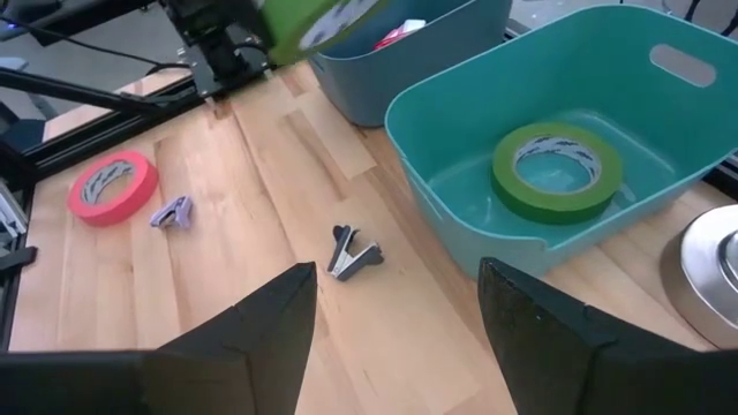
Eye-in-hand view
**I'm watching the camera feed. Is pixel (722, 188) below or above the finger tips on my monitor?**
above

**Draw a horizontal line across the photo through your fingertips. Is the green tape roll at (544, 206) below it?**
no

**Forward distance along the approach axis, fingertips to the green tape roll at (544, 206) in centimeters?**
roughly 23 cm

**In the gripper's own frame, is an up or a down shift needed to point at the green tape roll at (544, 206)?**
down

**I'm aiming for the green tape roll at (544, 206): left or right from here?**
right

